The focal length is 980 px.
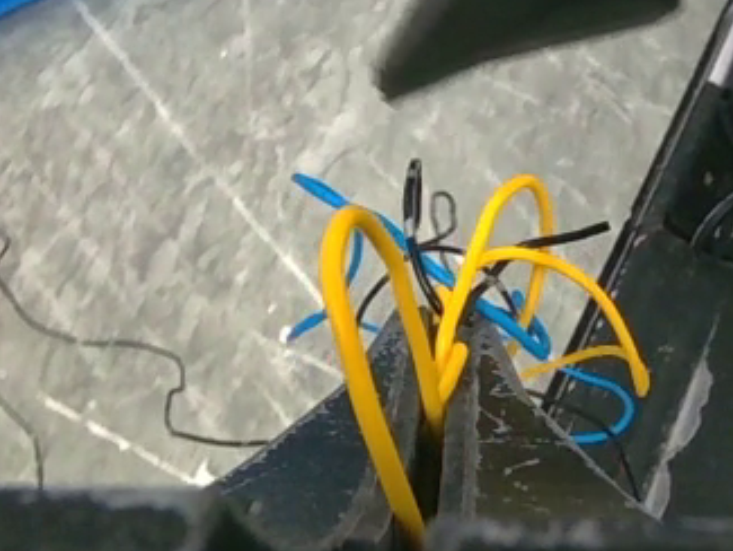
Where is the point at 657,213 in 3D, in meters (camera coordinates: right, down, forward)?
(0.174, -0.037, 0.562)

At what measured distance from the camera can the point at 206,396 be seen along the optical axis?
1.620 ft

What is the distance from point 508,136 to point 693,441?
20.4cm

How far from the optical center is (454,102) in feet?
1.893

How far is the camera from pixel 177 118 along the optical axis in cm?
54.9

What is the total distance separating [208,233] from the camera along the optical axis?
525mm

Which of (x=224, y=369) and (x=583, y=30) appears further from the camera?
(x=224, y=369)

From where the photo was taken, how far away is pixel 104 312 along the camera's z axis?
50.3 centimetres

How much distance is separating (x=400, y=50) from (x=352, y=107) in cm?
34.0

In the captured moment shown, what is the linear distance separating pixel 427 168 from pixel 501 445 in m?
0.474

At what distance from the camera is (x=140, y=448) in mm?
481

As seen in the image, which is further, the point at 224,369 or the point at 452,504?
the point at 224,369

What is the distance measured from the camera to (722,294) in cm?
54.7

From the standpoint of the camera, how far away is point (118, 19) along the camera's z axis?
1.861ft

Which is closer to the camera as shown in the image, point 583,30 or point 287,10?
point 583,30

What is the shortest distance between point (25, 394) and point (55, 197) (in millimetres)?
103

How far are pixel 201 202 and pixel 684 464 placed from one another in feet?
0.956

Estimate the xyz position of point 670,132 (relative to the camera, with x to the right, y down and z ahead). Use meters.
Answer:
(0.196, -0.092, 0.604)

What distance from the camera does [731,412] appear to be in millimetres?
520

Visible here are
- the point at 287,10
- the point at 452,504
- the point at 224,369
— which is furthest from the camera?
the point at 287,10

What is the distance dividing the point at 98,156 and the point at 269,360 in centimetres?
14.4

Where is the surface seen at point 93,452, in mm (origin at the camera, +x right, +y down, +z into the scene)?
(-125, 81, 478)

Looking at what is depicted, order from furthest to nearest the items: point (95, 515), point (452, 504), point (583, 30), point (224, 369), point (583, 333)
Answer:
point (583, 333) → point (224, 369) → point (583, 30) → point (452, 504) → point (95, 515)
